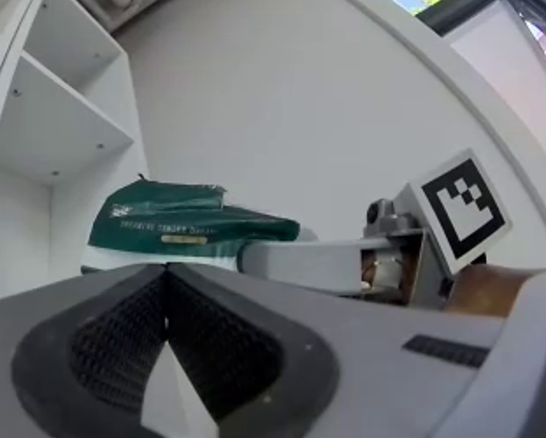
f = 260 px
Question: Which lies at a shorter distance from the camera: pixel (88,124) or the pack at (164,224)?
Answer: the pack at (164,224)

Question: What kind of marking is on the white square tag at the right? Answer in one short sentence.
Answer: It has a black square border with a blocky black and white pattern inside.

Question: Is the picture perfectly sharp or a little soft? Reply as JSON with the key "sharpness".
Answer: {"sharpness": "a little soft"}

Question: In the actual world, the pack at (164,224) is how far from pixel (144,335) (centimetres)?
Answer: 11 centimeters

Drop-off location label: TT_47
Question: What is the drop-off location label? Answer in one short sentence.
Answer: The drop-off location label is TT_47.

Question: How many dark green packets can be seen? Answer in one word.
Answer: One

